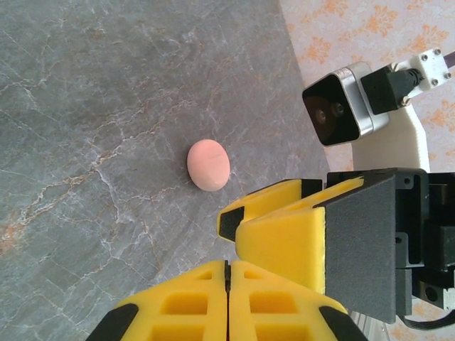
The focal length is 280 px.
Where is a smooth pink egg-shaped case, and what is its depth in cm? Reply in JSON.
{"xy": [208, 165], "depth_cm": 25.5}
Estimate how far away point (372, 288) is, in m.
0.110
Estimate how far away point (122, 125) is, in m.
0.214
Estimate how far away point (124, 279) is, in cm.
19.0
